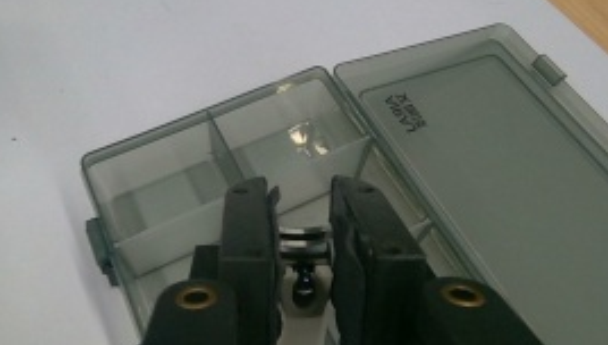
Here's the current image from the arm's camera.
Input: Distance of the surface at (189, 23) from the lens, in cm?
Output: About 32.0 cm.
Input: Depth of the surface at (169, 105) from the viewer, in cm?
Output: About 28.6 cm.
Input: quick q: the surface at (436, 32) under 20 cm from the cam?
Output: No.
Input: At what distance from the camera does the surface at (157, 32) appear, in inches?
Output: About 12.3 in.
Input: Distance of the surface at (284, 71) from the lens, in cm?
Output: About 30.7 cm.
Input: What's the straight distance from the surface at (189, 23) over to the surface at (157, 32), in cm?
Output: About 2.2 cm.
